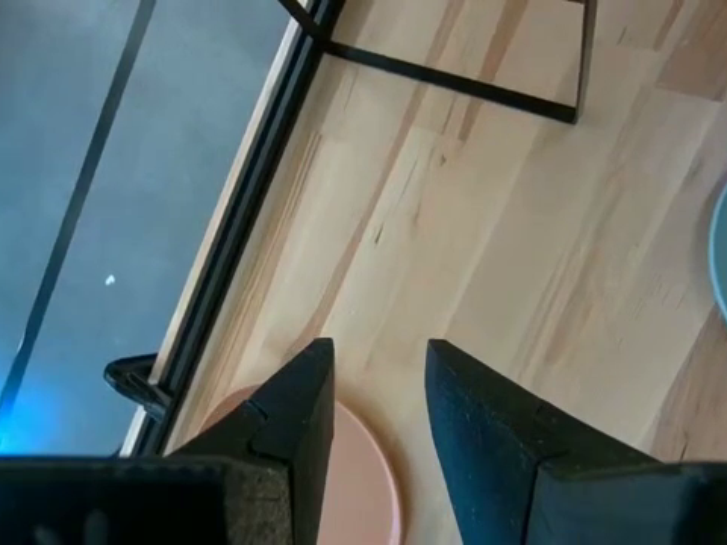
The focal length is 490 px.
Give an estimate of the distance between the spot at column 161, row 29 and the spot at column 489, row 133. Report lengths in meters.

1.668 meters

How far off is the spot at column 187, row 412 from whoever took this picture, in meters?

0.430 meters

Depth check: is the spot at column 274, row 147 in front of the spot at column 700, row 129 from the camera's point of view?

no

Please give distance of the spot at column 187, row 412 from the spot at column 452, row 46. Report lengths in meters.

0.374 meters

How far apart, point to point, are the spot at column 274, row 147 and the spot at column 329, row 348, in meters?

0.337 meters

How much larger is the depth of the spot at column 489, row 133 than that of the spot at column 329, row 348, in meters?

0.254 meters

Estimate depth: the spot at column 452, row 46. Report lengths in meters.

0.366 meters

